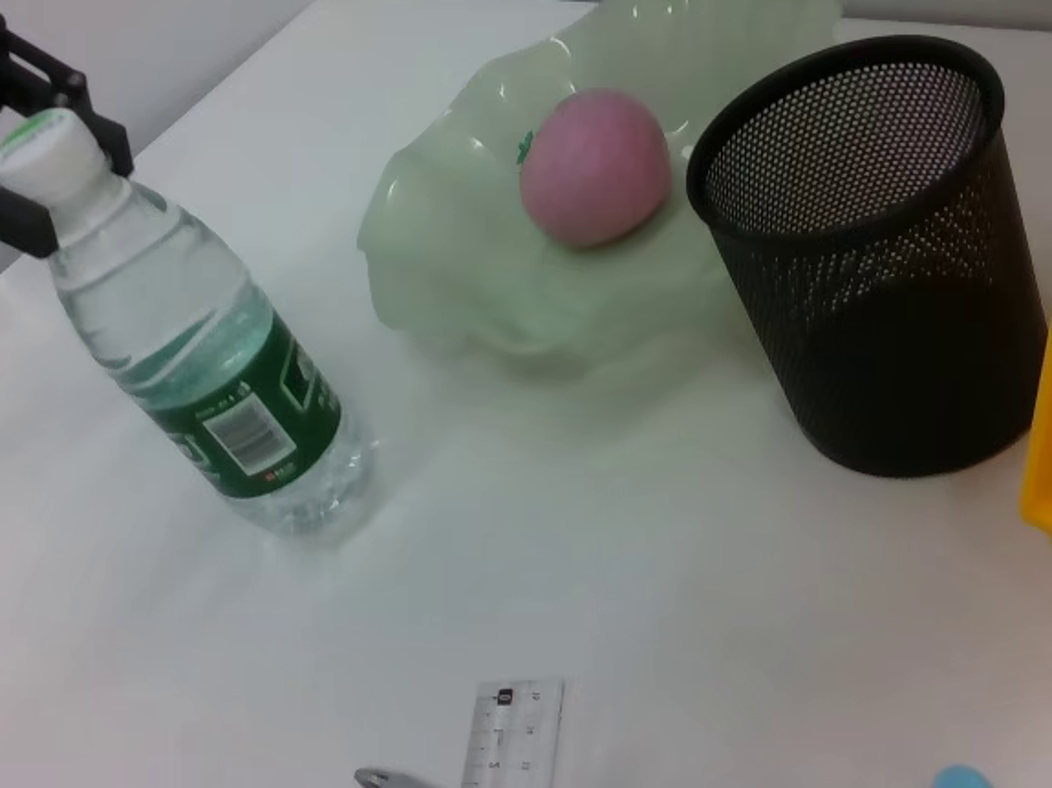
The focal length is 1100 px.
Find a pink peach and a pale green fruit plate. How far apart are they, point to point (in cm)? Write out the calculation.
Pink peach: pixel (597, 169), depth ~ 44.9 cm
Pale green fruit plate: pixel (467, 286), depth ~ 48.7 cm
Gap across the image ~ 7.0 cm
Depth gap = 48.7 - 44.9 = 3.8 cm
Straight-line distance = sqrt(gap across the image**2 + depth gap**2) = sqrt(7.0**2 + 3.8**2) = 8.0 cm
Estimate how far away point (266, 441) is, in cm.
41.5
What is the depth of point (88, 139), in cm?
37.1
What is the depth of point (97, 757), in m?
0.42
